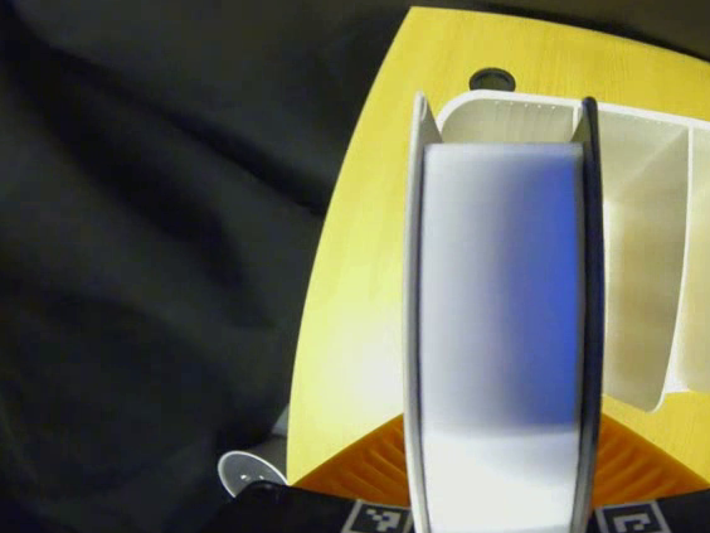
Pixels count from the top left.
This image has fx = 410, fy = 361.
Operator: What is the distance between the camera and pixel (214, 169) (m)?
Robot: 0.569 metres
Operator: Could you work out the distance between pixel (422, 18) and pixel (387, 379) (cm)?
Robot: 46.2 centimetres
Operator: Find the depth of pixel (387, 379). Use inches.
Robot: 15.4 inches
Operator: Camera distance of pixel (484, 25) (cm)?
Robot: 38.0 centimetres
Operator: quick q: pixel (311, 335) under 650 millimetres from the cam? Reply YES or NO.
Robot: YES
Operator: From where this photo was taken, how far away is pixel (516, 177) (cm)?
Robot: 7.2 centimetres
